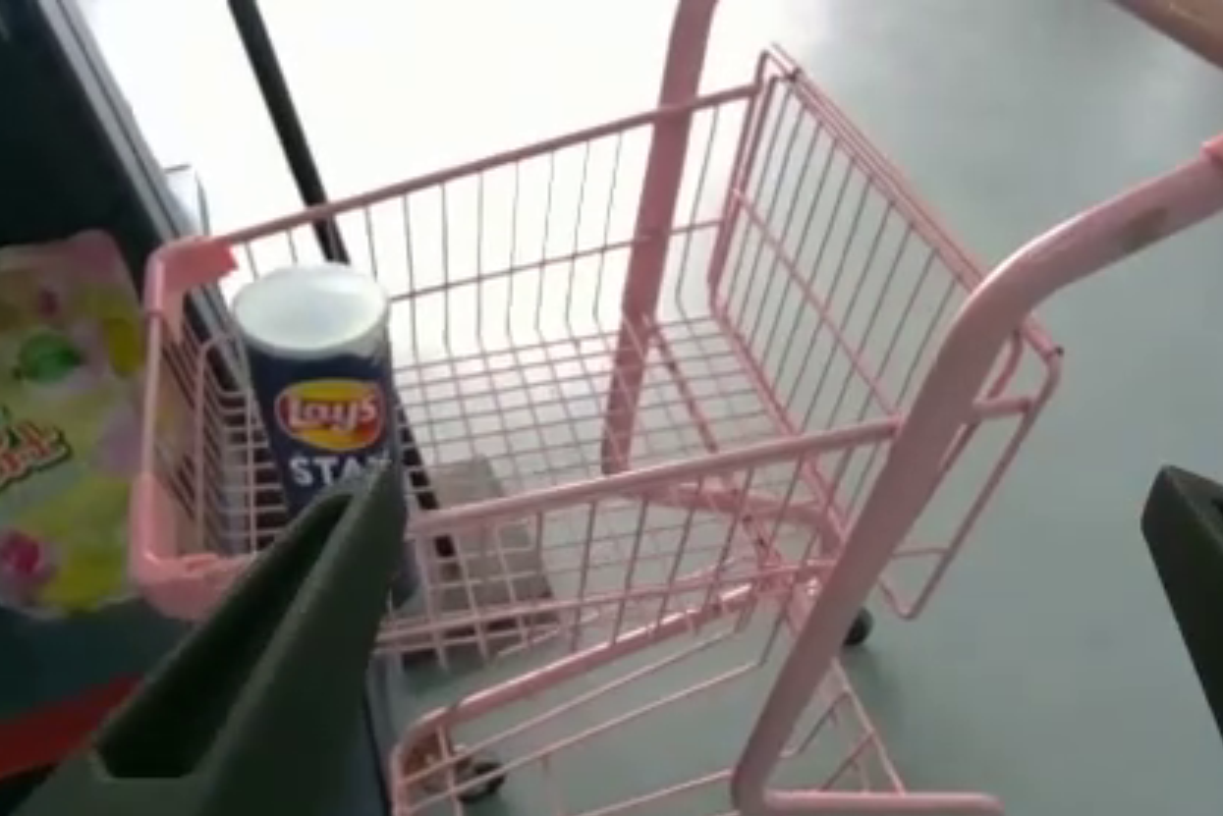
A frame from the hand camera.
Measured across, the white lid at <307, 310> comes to 0.066 meters.
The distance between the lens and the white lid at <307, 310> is 0.437 meters.
